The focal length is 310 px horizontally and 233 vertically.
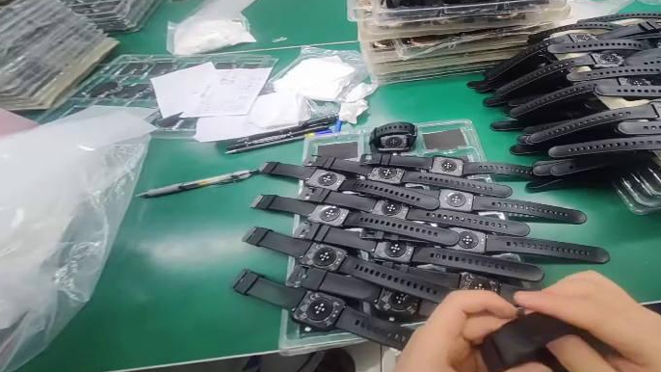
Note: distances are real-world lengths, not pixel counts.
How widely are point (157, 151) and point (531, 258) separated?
1.858 ft

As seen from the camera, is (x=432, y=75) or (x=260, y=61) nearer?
(x=432, y=75)

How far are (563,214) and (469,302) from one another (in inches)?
7.09

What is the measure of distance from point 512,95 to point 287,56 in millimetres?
411

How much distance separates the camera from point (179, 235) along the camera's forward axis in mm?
450

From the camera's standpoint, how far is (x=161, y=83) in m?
0.598

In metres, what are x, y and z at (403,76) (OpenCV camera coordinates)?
(0.106, -0.227, 0.455)

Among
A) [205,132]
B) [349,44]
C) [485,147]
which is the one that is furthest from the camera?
[349,44]

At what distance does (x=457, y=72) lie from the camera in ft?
1.377

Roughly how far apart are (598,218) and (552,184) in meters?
0.071

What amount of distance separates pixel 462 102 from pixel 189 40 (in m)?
0.548

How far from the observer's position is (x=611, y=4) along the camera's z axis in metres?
0.409

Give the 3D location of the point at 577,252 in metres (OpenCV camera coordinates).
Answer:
(0.240, 0.094, 0.267)

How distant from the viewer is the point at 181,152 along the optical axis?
1.833 ft

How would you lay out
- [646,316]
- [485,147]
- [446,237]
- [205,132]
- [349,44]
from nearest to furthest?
[646,316] → [446,237] → [485,147] → [205,132] → [349,44]

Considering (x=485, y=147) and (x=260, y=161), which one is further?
(x=260, y=161)

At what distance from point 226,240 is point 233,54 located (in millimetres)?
443

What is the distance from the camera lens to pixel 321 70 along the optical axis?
51.2 cm

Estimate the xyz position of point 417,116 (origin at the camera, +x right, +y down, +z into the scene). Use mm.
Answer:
(122, -133, 428)

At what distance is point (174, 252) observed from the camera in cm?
43.8

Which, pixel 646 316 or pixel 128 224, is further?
pixel 128 224

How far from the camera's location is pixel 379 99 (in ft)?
1.540

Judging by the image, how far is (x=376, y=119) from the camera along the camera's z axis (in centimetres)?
45.4
